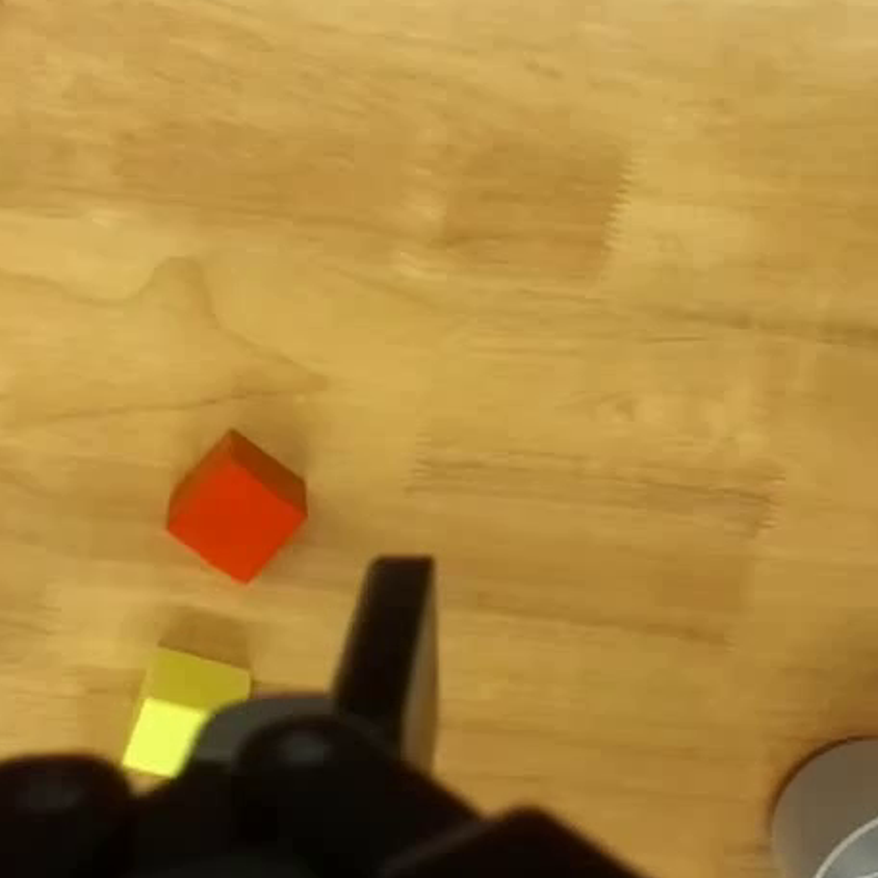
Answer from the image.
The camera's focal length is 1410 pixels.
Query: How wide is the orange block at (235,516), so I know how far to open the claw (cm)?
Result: 3.7cm
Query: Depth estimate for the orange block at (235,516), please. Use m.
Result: 0.446m
